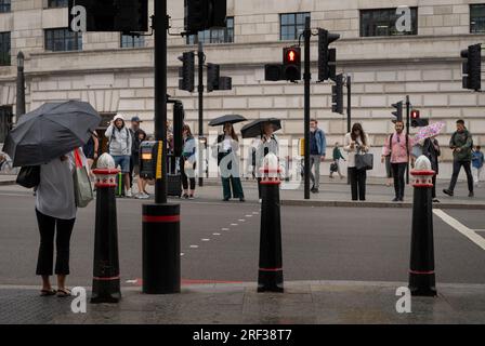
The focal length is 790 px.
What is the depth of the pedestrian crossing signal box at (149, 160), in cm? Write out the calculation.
Edges: (148, 140), (147, 179)
True span ≈ 36.7 cm
Span in the image = sqrt((148 - 147)^2 + (179 - 140)^2) = 39 px
Distance from the camera = focal length * true span / span in the image = 790 * 36.7 / 39 = 743.4 cm
